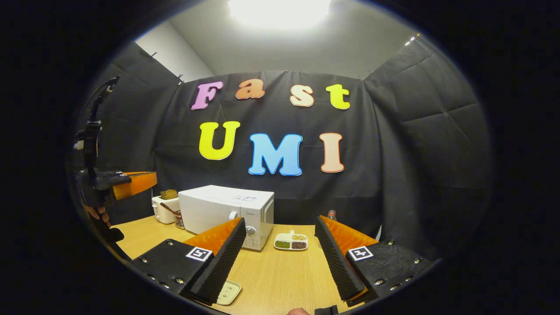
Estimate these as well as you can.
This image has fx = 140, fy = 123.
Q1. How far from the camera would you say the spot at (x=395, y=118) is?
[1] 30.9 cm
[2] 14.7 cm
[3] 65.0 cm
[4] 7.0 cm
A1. 3

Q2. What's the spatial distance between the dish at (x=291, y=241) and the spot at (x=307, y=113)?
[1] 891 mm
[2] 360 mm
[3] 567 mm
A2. 1

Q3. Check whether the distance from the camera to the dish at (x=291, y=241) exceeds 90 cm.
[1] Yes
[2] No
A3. 2

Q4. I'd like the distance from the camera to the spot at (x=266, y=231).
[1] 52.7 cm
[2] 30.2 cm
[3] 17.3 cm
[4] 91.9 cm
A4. 1

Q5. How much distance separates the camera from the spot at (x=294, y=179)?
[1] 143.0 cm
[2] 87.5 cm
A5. 2

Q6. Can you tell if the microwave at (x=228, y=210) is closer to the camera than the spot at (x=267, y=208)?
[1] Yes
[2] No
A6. 1

